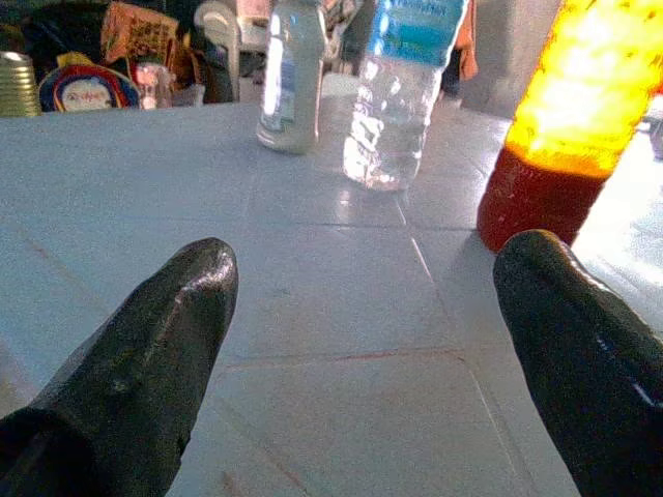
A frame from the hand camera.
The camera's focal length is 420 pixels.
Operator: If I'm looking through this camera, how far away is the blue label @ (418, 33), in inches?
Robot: Estimated at 10.5 in.
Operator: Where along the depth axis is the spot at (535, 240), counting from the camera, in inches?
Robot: Estimated at 3.6 in.
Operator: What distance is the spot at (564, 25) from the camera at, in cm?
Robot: Its depth is about 21.7 cm.
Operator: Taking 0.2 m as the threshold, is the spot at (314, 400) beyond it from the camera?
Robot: No.
